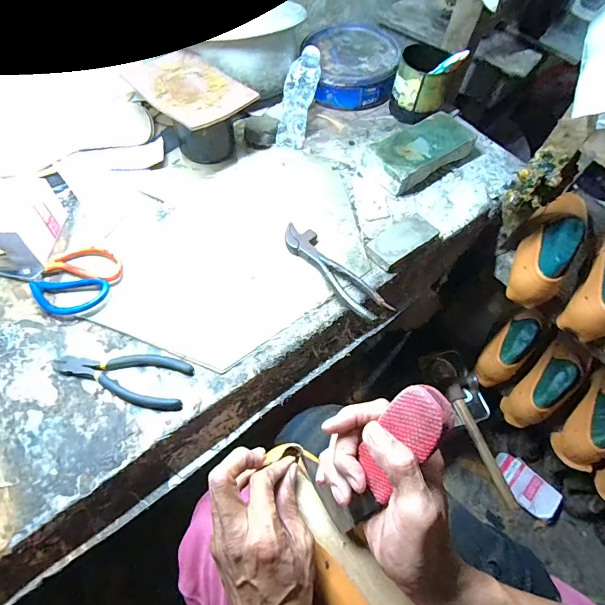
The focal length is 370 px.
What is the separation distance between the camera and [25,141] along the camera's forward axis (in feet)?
1.852

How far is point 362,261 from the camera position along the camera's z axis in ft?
1.712

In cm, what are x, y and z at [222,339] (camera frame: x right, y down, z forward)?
(-9.7, 4.5, 45.6)

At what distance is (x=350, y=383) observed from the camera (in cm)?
104.1

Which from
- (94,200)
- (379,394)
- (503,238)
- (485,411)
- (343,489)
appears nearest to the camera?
(343,489)

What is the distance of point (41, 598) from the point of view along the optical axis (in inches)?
28.86

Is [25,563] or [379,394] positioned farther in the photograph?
[379,394]

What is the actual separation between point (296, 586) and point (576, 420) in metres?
0.675

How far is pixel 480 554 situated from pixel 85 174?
715 millimetres

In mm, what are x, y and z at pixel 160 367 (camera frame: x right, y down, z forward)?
(-164, 76, 434)

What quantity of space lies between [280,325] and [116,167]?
1.247ft

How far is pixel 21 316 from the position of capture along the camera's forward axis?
46.1 cm

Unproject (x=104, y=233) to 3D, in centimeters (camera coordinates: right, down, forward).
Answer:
(-28.4, -9.9, 53.7)

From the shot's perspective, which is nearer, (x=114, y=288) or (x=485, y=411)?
(x=114, y=288)

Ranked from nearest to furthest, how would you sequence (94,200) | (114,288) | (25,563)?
(25,563), (114,288), (94,200)

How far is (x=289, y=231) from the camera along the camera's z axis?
53.4cm

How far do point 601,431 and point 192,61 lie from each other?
3.127 feet

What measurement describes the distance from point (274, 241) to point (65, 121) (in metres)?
0.400

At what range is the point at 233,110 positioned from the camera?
539mm

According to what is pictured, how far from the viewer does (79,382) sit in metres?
0.419

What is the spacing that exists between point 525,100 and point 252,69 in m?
0.884

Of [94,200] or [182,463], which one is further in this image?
[94,200]

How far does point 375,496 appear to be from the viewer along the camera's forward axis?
0.297 meters
